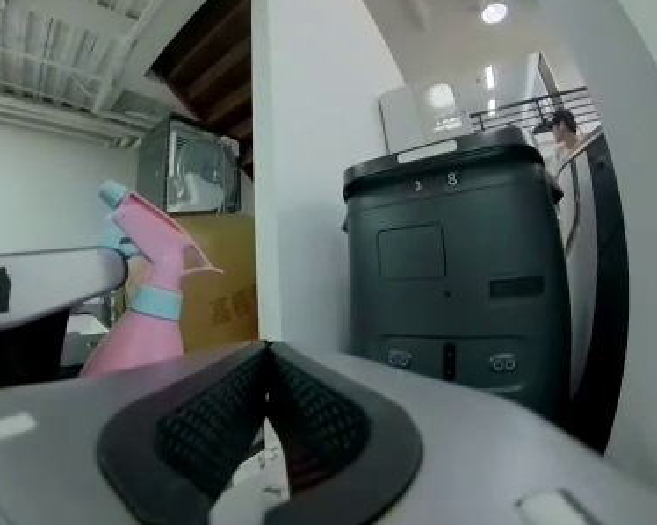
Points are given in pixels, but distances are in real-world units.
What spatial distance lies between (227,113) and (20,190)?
238.0cm

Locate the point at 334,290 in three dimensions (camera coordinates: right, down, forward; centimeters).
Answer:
(2.3, 10.1, 97.0)

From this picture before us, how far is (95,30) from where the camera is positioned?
0.943 metres

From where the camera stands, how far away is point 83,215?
2.108 metres

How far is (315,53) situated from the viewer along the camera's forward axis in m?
0.970

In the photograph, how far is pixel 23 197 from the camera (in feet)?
5.053

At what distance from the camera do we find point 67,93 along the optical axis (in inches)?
62.11

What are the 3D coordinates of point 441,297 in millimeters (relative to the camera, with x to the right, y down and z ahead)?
(249, 80, 591)

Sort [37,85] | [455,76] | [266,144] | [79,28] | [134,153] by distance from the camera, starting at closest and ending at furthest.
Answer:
[266,144]
[79,28]
[37,85]
[134,153]
[455,76]

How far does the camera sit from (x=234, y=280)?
2.801 ft

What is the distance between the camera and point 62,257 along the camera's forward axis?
0.269 ft

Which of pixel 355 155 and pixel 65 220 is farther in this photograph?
pixel 65 220

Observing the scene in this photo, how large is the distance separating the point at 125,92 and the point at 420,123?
254.7cm

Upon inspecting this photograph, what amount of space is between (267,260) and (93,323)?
2.633 ft

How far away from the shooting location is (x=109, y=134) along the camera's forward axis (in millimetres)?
2046

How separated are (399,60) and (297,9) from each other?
492.3 centimetres

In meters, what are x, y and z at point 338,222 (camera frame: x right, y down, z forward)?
(0.039, -0.152, 1.013)

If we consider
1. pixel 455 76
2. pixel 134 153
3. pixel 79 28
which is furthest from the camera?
pixel 455 76

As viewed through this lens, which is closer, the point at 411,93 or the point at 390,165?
the point at 390,165

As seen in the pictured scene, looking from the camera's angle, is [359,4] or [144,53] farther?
[359,4]

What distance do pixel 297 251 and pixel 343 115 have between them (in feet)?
2.472

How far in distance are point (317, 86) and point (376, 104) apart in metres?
0.816

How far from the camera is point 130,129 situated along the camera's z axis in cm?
211.6
